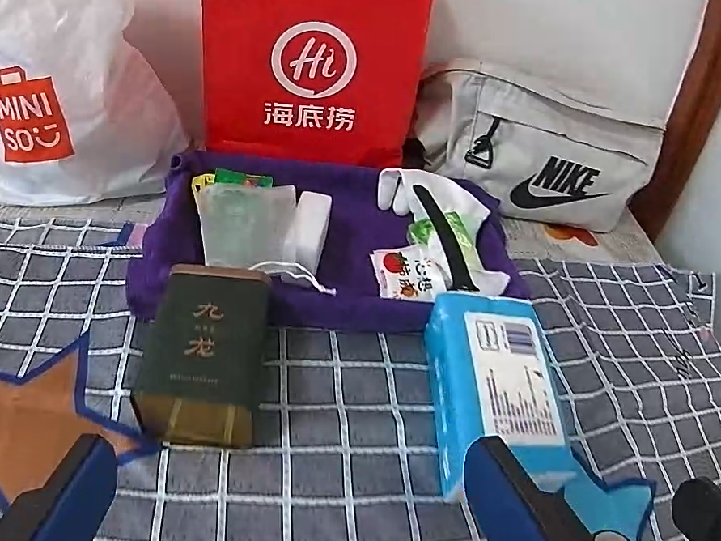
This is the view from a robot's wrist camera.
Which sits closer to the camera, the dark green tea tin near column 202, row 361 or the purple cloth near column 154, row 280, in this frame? Looks like the dark green tea tin.
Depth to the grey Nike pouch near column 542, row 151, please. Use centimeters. About 50.8 cm.
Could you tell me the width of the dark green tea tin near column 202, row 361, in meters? Just about 0.081 m.
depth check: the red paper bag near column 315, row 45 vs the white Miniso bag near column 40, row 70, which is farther The red paper bag sits farther back.
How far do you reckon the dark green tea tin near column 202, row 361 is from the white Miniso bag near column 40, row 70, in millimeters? Looks like 300 mm.
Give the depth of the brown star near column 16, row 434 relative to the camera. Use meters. It's about 0.325 m away.
